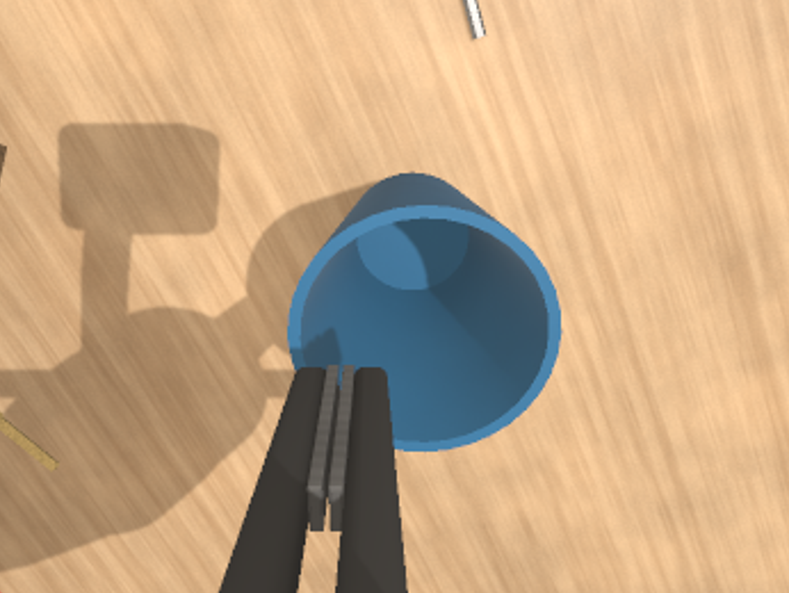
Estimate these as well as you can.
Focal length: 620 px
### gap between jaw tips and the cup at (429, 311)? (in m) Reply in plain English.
roughly 0.080 m

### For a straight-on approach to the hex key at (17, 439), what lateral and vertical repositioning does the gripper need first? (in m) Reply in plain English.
0.137 m left and 0.085 m down in the gripper's own frame.

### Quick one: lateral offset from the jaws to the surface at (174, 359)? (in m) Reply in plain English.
0.072 m left, more or less.

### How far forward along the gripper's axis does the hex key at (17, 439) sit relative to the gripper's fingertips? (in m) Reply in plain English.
Something like 0.086 m.

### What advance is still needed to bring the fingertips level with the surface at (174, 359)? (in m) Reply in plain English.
The surface at (174, 359): 0.091 m.

